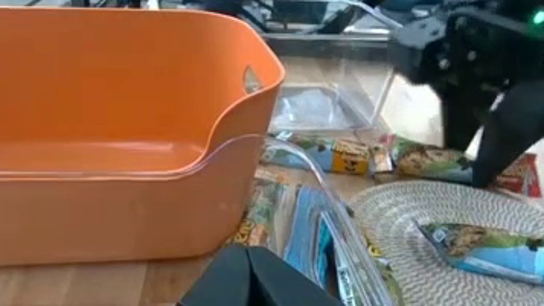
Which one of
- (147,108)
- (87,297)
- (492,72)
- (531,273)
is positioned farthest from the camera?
(147,108)

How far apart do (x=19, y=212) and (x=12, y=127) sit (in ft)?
0.615

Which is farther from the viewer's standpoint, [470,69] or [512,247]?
[470,69]

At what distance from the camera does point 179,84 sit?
1.356ft

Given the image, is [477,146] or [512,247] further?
[477,146]

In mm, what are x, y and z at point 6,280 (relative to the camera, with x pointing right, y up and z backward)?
(-157, -76, -270)

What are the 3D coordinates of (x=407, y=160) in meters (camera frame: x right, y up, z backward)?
(0.110, -0.007, -0.427)

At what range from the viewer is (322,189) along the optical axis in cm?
39.6

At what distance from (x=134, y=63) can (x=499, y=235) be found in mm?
299

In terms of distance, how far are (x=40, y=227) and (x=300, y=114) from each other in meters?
0.314

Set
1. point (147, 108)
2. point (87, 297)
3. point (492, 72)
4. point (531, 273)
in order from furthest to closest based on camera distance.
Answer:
1. point (147, 108)
2. point (492, 72)
3. point (531, 273)
4. point (87, 297)

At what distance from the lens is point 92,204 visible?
0.267 metres

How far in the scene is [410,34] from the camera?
1.238 feet

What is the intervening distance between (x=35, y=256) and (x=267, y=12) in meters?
0.426

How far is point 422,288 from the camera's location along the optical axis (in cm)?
30.3

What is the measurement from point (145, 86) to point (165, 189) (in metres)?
0.172

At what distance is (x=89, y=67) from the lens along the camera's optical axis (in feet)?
1.347

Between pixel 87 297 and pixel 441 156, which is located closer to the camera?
pixel 87 297

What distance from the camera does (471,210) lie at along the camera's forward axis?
15.45 inches

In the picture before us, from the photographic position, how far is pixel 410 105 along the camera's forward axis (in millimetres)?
581

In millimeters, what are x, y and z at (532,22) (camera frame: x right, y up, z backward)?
(171, 86, -356)

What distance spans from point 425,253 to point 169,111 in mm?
234

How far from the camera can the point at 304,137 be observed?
0.462m
